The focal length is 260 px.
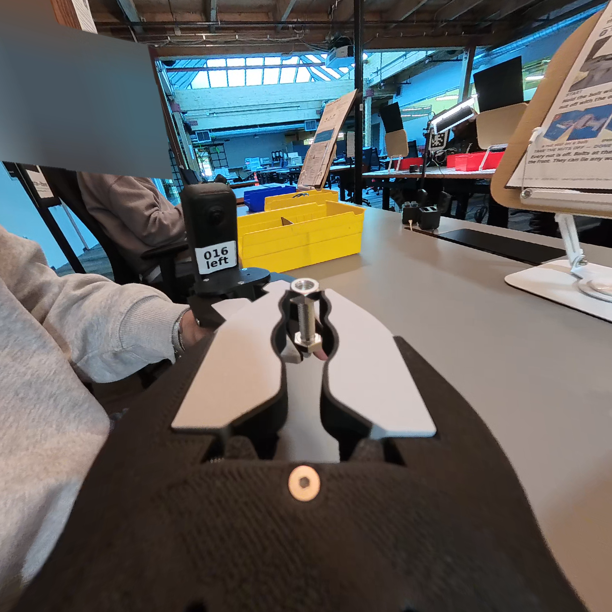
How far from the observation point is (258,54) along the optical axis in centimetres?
486.4

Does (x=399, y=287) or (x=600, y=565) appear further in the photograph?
(x=399, y=287)

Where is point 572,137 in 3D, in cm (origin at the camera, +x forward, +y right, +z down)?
(31.6, 32.8, -20.7)

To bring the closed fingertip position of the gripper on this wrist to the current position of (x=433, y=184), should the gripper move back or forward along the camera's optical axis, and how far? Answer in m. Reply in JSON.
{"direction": "forward", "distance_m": 2.111}

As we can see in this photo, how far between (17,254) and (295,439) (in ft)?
1.06

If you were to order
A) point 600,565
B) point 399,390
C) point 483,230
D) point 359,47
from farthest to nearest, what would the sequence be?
1. point 359,47
2. point 483,230
3. point 600,565
4. point 399,390

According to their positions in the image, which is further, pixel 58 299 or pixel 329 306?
pixel 58 299

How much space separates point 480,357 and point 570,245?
10.88 inches

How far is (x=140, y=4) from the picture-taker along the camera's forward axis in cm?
387.9

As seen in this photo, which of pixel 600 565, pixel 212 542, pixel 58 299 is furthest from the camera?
pixel 58 299

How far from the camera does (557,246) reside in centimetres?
53.1

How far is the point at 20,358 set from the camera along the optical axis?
230 mm

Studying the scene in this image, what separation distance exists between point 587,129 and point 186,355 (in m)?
0.49

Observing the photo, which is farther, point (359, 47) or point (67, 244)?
point (359, 47)

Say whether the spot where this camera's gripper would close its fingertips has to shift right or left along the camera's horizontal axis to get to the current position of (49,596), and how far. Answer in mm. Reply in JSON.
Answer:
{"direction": "left", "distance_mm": 40}

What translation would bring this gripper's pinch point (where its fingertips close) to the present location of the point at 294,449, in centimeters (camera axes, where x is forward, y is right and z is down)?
(7.6, -1.0, 13.1)

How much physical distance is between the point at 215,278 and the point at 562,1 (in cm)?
868.1

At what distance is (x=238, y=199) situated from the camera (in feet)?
5.96

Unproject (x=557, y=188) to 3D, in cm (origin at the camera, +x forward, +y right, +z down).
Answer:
(32.3, 31.6, -14.8)

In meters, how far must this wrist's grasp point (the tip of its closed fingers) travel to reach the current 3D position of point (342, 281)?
0.37

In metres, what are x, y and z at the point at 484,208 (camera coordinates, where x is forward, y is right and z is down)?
(1.837, 1.280, -0.694)

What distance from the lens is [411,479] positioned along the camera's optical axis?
5.2 centimetres

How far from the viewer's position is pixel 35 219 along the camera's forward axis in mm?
3254

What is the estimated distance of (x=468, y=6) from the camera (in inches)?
190.17

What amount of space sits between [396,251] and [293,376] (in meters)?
0.45

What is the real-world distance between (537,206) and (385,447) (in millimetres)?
441

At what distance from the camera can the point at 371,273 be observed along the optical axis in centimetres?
52.0
